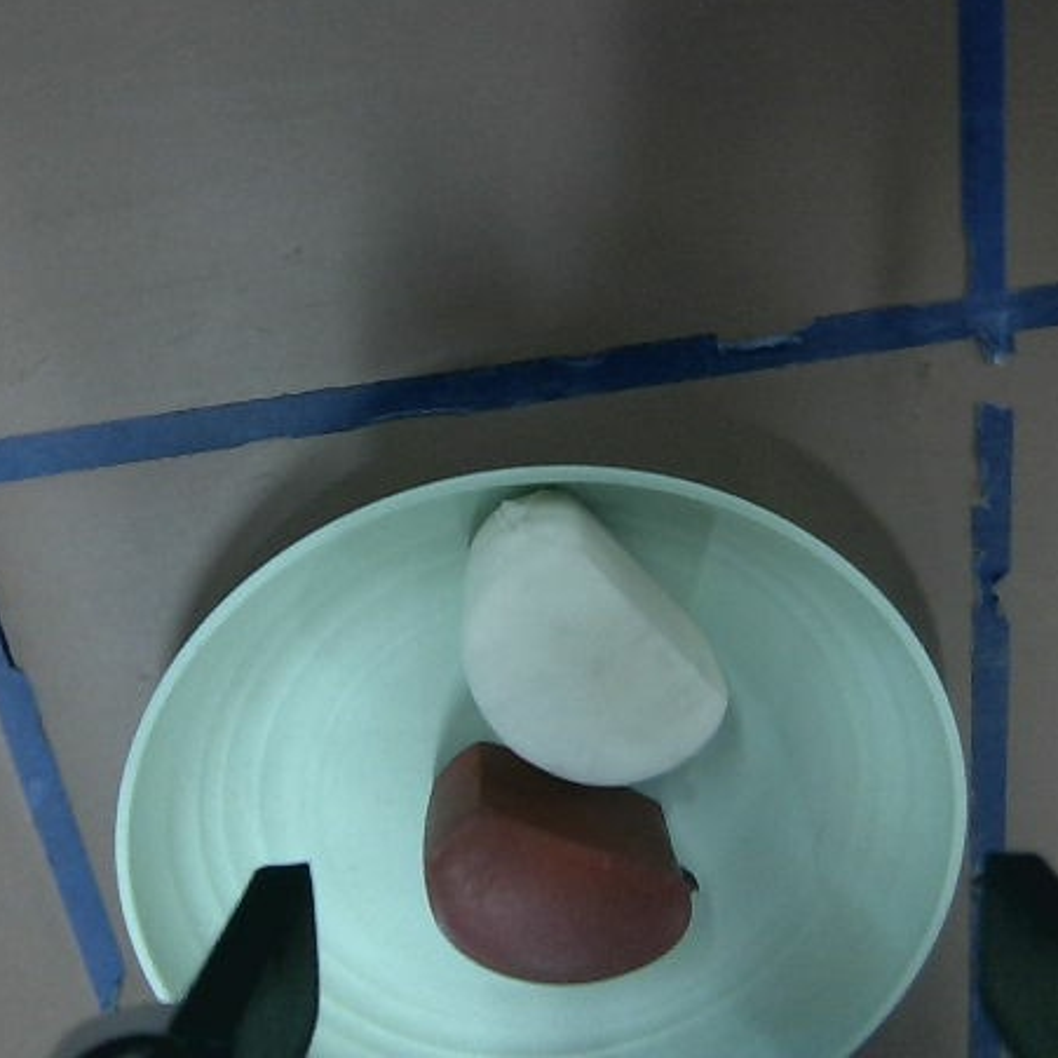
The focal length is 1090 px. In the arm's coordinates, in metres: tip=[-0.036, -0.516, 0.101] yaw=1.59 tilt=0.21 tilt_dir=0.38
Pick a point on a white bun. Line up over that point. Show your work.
White bun: at (587, 674)
Where the gripper would land: (593, 685)
Offset right in the image ≈ -0.002 m
Offset up in the image ≈ 0.003 m
Image right, in the arm's axes = (cos(yaw), sin(yaw)) = (cos(1.59), sin(1.59)) = (-0.019, 1.000)
Image up, in the arm's axes = (-sin(yaw), cos(yaw)) = (-1.000, -0.019)
Move = offset right · image right + offset up · image up = -0.002 · (-0.019, 1.000) + 0.003 · (-1.000, -0.019) = (-0.003, -0.002) m
New position = tip + move = (-0.036, -0.516) + (-0.003, -0.002) = (-0.039, -0.518) m
Length of the move = √((-0.003)² + (-0.002)²) = 0.004 m
Lined up before the move (within 0.02 m)? 0.004 < 0.02, so yes
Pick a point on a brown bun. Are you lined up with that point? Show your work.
Brown bun: at (554, 859)
Where the gripper would land: (593, 685)
Offset right in the image ≈ -0.009 m
Offset up in the image ≈ -0.044 m
Image right, in the arm's axes = (cos(yaw), sin(yaw)) = (cos(1.59), sin(1.59)) = (-0.019, 1.000)
Image up, in the arm's axes = (-sin(yaw), cos(yaw)) = (-1.000, -0.019)
Move = offset right · image right + offset up · image up = -0.009 · (-0.019, 1.000) + (-0.044) · (-1.000, -0.019) = (0.044, -0.008) m
New position = tip + move = (-0.036, -0.516) + (0.044, -0.008) = (0.008, -0.524) m
Length of the move = √(0.044² + (-0.008)²) = 0.045 m
Lined up (within 0.02 m)? 0.045 ≥ 0.02, so no
